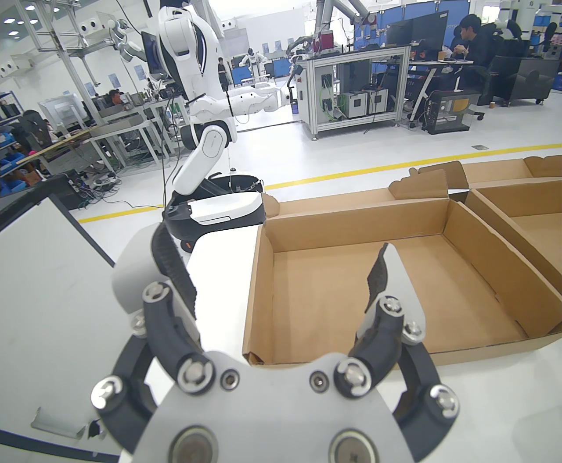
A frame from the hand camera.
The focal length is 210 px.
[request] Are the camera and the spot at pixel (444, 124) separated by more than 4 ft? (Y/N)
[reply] Y.
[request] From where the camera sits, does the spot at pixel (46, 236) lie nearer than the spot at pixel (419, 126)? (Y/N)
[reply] Y.
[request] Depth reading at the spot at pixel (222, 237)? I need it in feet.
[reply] 1.5
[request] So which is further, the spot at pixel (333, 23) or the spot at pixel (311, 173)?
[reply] spot at pixel (333, 23)
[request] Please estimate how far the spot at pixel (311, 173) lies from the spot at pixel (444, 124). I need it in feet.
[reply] 6.0
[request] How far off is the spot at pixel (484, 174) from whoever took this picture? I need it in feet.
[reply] 1.7
